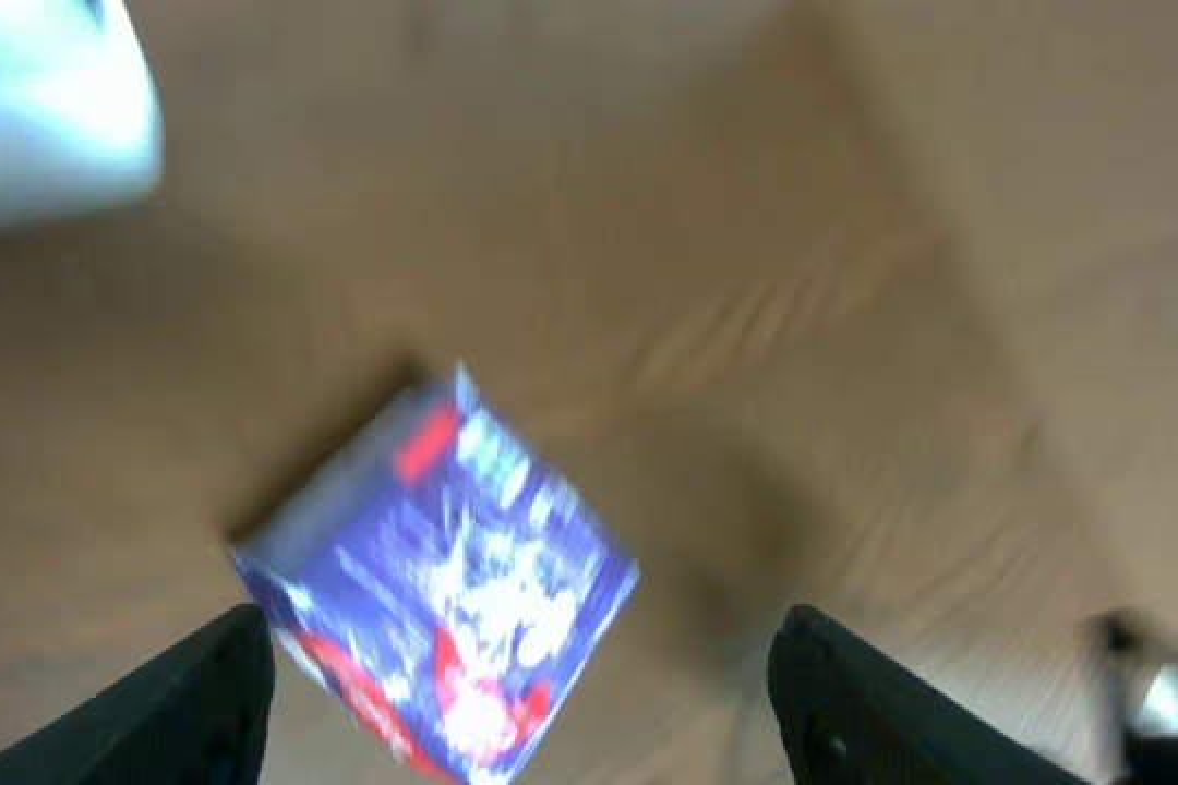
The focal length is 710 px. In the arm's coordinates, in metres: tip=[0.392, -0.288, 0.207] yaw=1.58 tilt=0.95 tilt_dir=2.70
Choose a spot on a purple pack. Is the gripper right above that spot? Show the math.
Purple pack: at (439, 576)
Spot straight below the gripper: (220, 650)
Gap right in the image ≈ 0.061 m
Gap up in the image ≈ 0.026 m
Image right, in the arm's axes = (cos(yaw), sin(yaw)) = (cos(1.58), sin(1.58)) = (-0.009, 1.000)
Image up, in the arm's axes = (-sin(yaw), cos(yaw)) = (-1.000, -0.009)
Move = gap right · image right + gap up · image up = 0.061 · (-0.009, 1.000) + 0.026 · (-1.000, -0.009) = (-0.027, 0.061) m
Target = tip + move = (0.392, -0.288) + (-0.027, 0.061) = (0.365, -0.227) m
Distance to move = √((-0.027)² + 0.061²) = 0.067 m
Lined up (within 0.02 m)? 0.067 ≥ 0.02, so no
